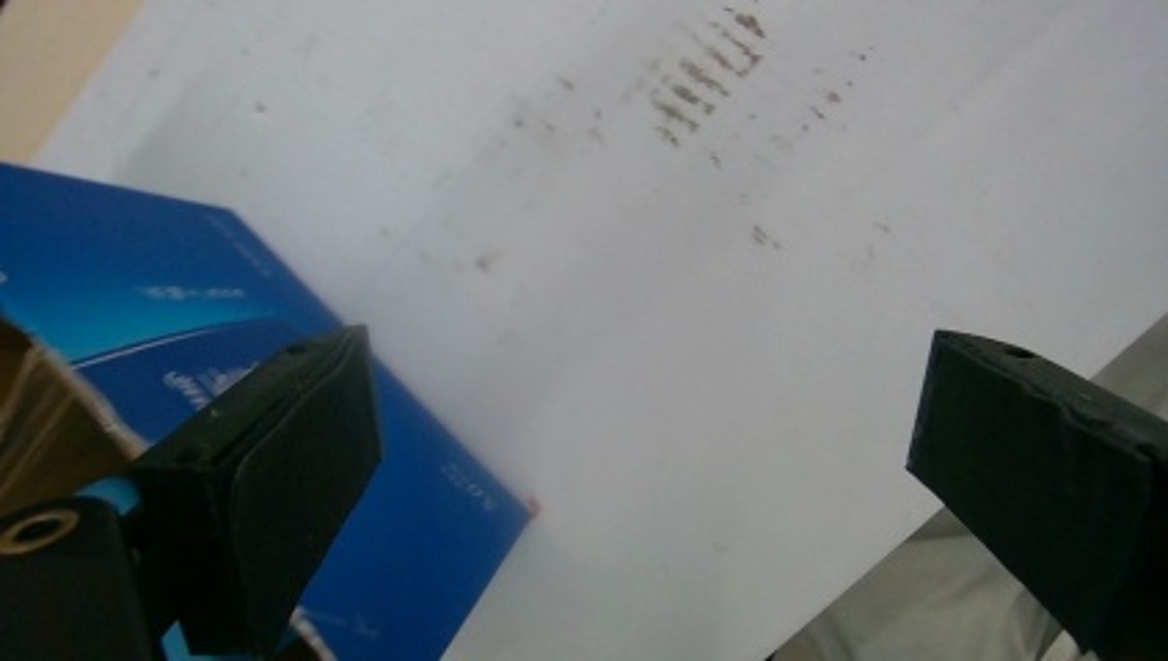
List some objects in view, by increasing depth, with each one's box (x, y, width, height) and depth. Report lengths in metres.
- blue cardboard box: [0, 165, 529, 496], 0.226 m
- gray fabric: [777, 512, 284, 149], 0.434 m

